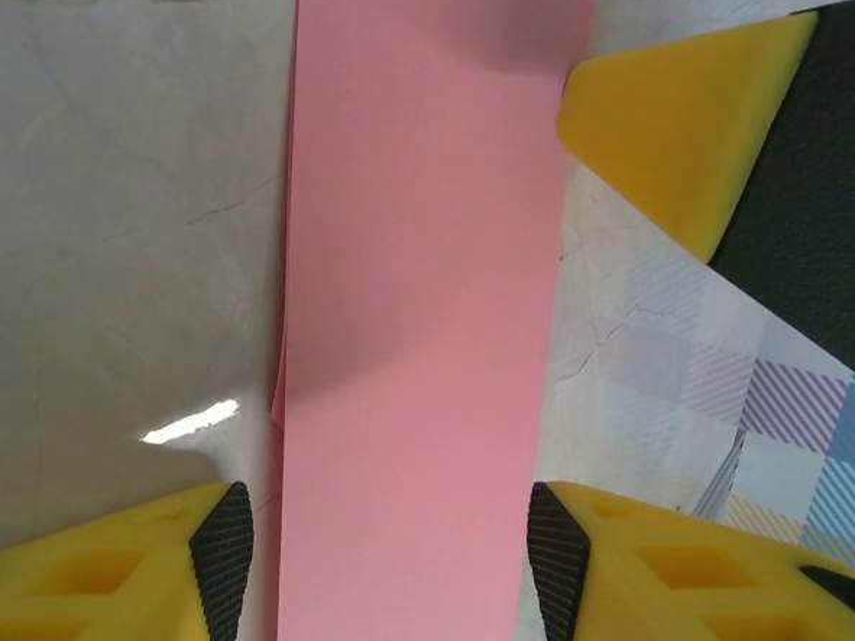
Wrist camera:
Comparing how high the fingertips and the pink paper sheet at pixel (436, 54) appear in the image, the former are lower.
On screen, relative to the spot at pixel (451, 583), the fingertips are higher.
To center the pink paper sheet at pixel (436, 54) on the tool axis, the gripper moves 0.9 cm right and 6.6 cm up.
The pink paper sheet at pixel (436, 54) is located 8.2 cm from the end effector's fingertips.
